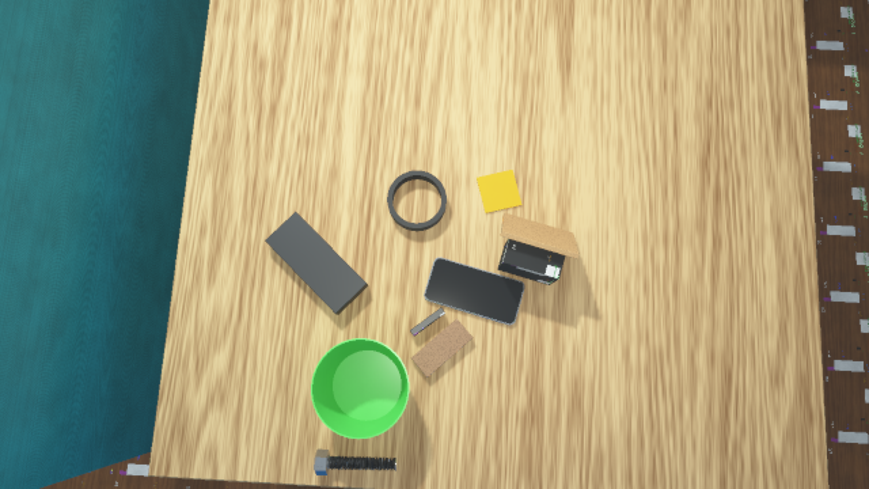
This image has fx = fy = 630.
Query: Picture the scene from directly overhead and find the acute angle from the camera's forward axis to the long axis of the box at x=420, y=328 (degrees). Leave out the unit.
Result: 53
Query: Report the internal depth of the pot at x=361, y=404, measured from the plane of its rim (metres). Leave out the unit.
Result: 0.091
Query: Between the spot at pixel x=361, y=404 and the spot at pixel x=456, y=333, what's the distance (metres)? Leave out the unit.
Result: 0.175
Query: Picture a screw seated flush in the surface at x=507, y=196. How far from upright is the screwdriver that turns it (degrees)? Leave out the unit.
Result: 0
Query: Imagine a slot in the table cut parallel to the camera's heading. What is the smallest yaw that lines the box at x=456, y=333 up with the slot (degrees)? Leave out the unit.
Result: 49
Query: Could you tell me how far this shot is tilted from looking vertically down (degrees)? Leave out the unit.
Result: 10
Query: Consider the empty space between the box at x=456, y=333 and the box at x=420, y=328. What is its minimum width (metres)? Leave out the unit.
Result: 0.017
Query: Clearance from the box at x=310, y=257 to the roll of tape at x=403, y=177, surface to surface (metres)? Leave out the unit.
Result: 0.099
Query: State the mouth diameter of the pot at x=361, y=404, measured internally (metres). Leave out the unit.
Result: 0.129
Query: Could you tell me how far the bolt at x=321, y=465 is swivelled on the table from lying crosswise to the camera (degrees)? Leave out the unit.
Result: 1
